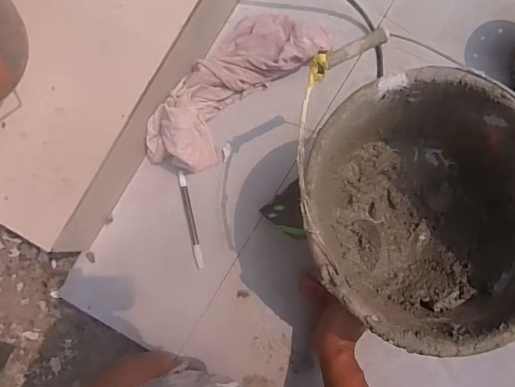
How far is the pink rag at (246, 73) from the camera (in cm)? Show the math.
Endpoints: (295, 20), (155, 163)
Physical size ≈ 27.4 cm
Apparent size = sqrt((295 - 155)^2 + (163 - 20)^2) = 200 px
Focal length ≈ 410 px
Distance = focal length * physical size / apparent size = 410 * 27.4 / 200 = 56.2 cm
